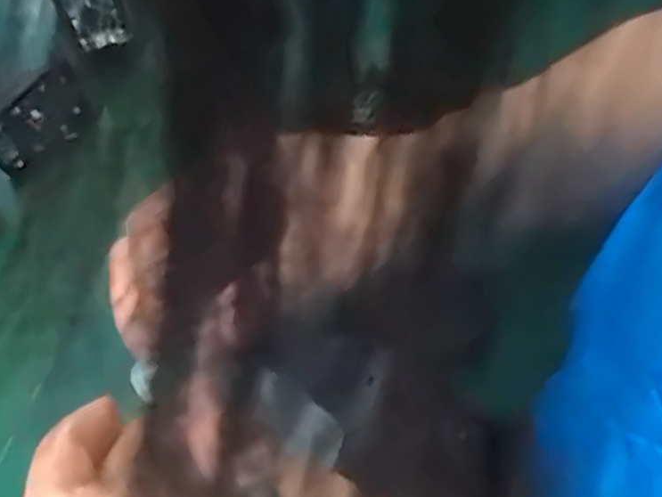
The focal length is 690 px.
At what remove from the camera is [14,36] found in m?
0.785

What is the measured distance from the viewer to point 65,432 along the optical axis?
6.43 inches

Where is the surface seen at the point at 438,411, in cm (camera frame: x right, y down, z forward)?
(4.6, 7.2, 30.5)

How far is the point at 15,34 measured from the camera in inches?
30.92

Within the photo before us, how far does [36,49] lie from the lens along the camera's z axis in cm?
82.0

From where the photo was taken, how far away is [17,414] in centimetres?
76.1

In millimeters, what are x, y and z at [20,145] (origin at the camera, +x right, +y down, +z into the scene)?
(-183, -60, 397)

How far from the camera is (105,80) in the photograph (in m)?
0.439

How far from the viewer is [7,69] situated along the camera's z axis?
2.618ft

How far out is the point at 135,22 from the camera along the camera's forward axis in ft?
1.517

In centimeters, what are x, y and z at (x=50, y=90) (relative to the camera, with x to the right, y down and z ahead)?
(-16.9, -9.3, 40.9)

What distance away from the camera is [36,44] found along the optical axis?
2.690 ft
